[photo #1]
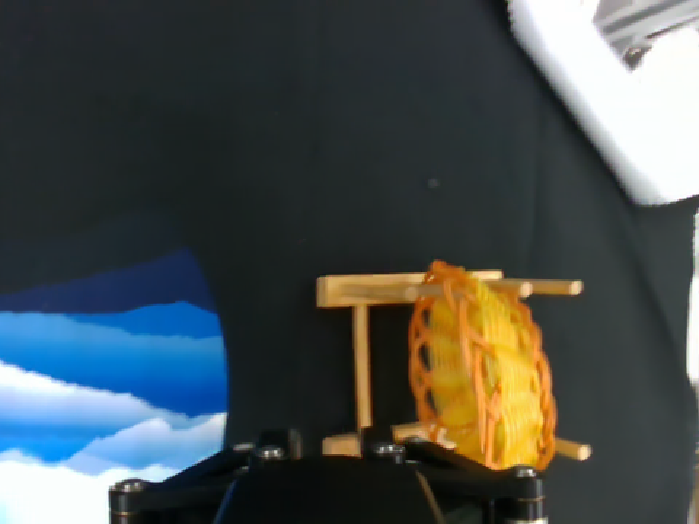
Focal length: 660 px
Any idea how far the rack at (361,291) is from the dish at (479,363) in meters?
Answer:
0.155
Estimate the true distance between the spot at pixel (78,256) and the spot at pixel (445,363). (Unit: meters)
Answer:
0.268
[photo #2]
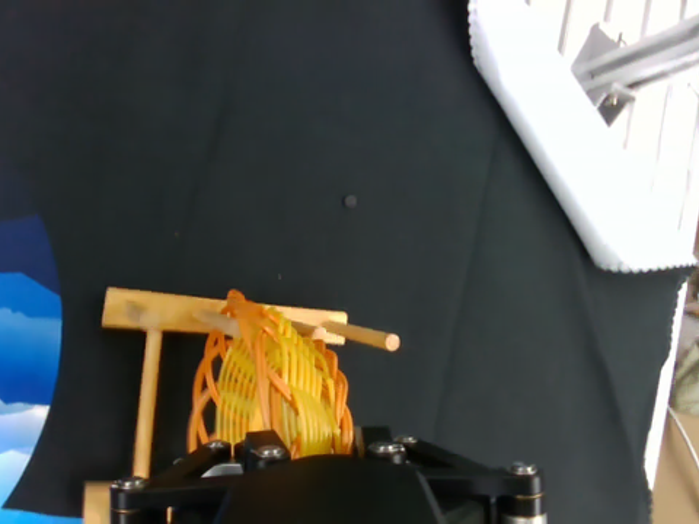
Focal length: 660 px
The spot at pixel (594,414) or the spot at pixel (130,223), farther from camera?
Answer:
spot at pixel (594,414)
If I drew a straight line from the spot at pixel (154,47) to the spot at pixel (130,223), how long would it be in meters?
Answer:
0.114
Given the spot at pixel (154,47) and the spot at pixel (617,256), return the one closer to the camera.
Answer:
spot at pixel (154,47)
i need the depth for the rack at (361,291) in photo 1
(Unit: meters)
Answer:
0.457
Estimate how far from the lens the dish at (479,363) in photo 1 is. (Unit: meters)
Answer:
0.314
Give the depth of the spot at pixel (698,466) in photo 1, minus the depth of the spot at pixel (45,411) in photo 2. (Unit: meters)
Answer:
0.278
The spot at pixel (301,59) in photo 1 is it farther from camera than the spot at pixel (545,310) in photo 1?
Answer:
No
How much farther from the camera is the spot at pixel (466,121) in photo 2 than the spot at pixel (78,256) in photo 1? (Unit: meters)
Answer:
0.108
